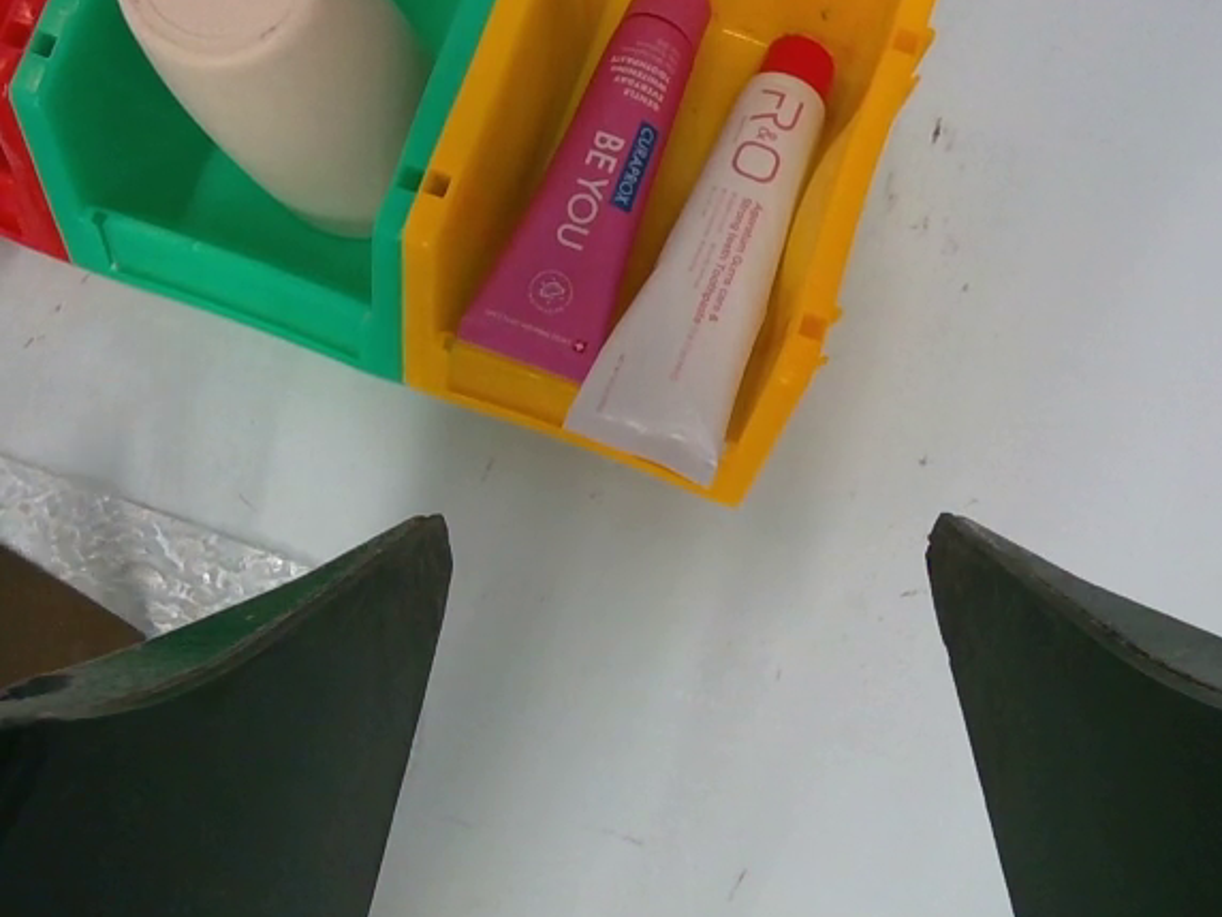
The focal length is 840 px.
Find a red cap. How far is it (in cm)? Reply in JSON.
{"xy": [800, 58], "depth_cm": 28.9}
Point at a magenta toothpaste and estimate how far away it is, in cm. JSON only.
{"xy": [543, 306], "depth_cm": 26.5}
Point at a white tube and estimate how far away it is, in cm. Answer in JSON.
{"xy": [656, 396], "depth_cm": 25.7}
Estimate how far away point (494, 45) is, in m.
0.23
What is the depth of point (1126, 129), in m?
0.32
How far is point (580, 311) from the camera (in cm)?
26.6
